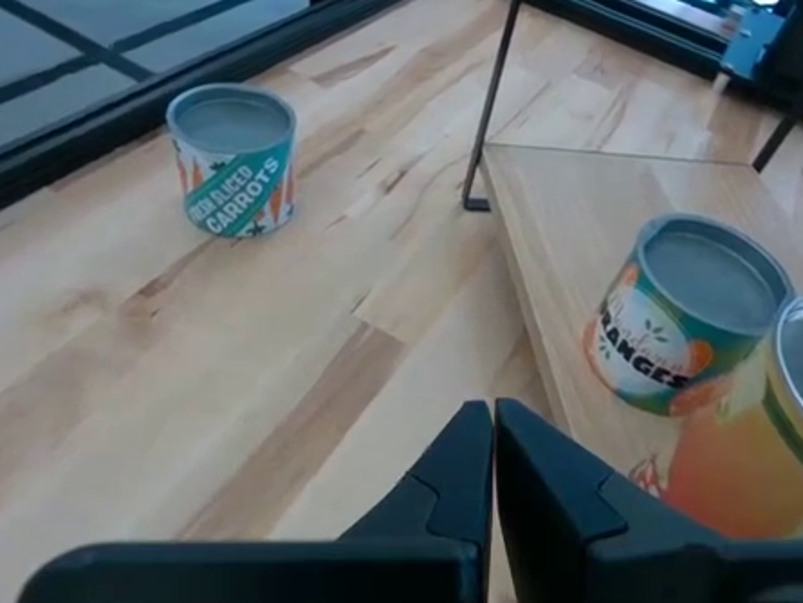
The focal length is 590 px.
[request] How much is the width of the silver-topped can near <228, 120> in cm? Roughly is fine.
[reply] 6
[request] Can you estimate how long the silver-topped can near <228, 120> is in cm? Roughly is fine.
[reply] 8
